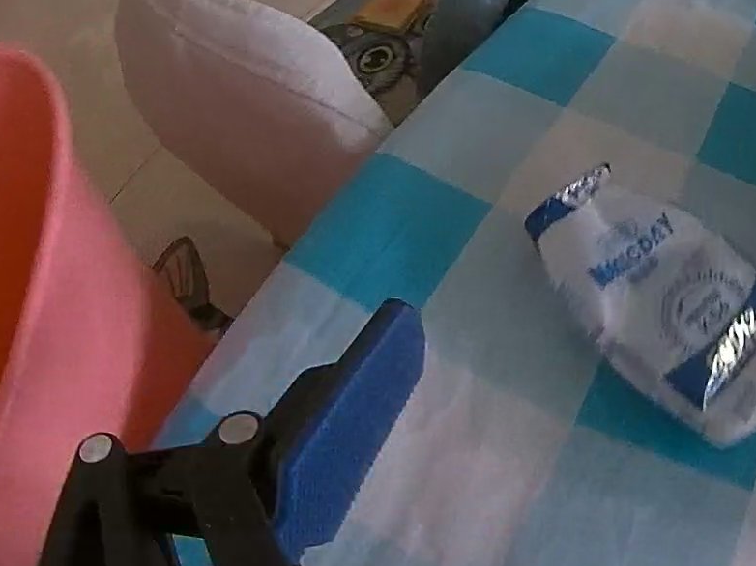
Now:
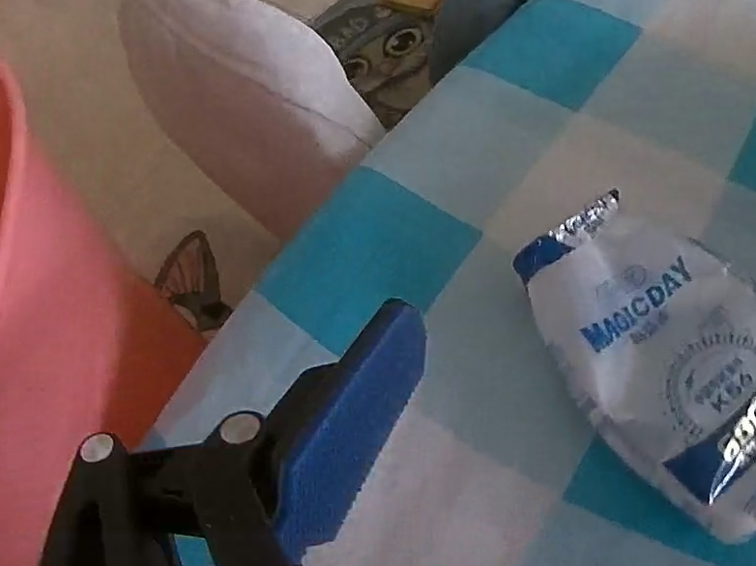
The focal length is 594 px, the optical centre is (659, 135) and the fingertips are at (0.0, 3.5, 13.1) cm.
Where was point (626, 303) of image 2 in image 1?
[622, 250]
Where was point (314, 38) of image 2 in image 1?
[326, 41]
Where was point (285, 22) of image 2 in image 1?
[299, 27]
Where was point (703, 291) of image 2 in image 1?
[684, 240]
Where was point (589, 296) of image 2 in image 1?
[591, 244]
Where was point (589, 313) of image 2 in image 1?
[593, 257]
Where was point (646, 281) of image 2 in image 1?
[637, 233]
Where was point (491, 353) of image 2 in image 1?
[506, 302]
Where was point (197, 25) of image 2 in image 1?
[211, 29]
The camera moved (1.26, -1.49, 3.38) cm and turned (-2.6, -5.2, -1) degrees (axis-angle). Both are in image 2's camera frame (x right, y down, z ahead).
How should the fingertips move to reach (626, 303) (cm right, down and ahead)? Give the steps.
Match in image 1: (622, 250)
Lens distortion: small
Without the rotation = (622, 250) rotated by (2.6, 5.2, 1) degrees = (674, 222)
Disparity in y = 222 - 303 = -81 px
Pixels from centre = 222 - 135 = 87 px
Depth = (focal length × move down - pixels from centre × move ahead) / disparity = (594 × (-1.49) - 87 × 3.38) / (-81) = (-885.06 - 294.06) / (-81) = -1179.12 / (-81) = 14.6 cm
Right of the camera = (x - centre x) × depth / focal length = (626 - 659) × 14.6 / 594 = -0.8 cm
Down from the camera = (y - centre y) × depth / focal length = (303 - 135) × 14.6 / 594 = 4.1 cm
From the fingertips = (right, down, depth) - fingertips = (-0.8, 4.1, 14.6) - (0.0, 3.5, 13.1) = (-0.8, 0.6, 1.5) cm
Between the fingers? maybe
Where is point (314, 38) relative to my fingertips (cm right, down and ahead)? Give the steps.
Match in image 1: (326, 41)
Lens distortion: noticeable, but triangulation still works here
Without the rotation = (326, 41) rotated by (2.6, 5.2, 1) degrees = (393, 13)
Disparity in x = 393 - 314 = 79 px
Pixels from centre = 393 - 659 = -266 px
Depth = (focal length × move right - pixels from centre × move ahead) / disparity = (594 × 1.26 - (-266) × 3.38) / 79 = (748.44 - (-899.08)) / 79 = 1647.52 / 79 = 20.9 cm
Right of the camera ≈ -14.0 cm
Down from the camera ≈ -4.0 cm
From the fingertips = (right, down, depth) - fingertips = (-14.0, -4.0, 20.9) - (0.0, 3.5, 13.1) = (-14.0, -7.5, 7.8) cm
Between the fingers? no
